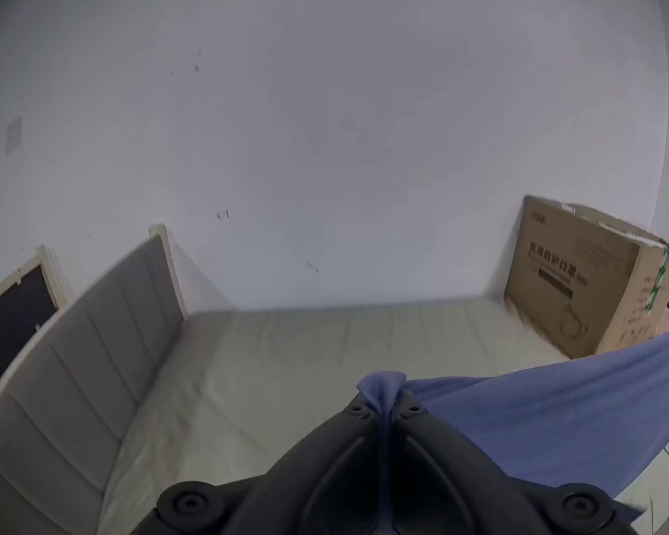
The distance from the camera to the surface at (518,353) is 79.7 cm.
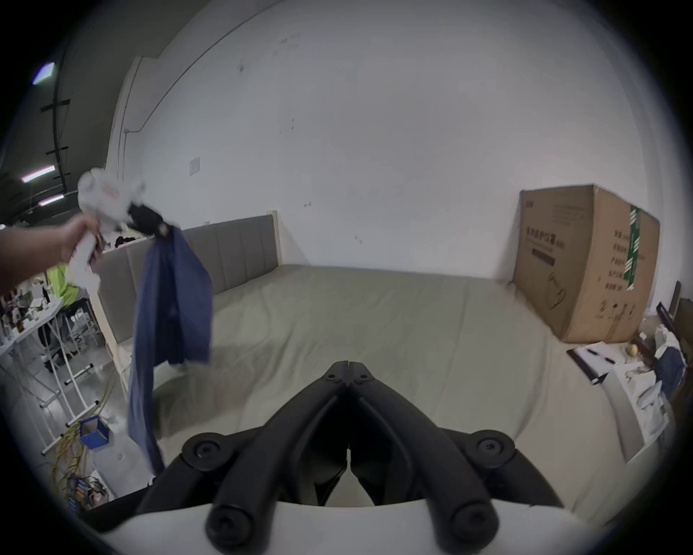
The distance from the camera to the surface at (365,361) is 47.3 cm.
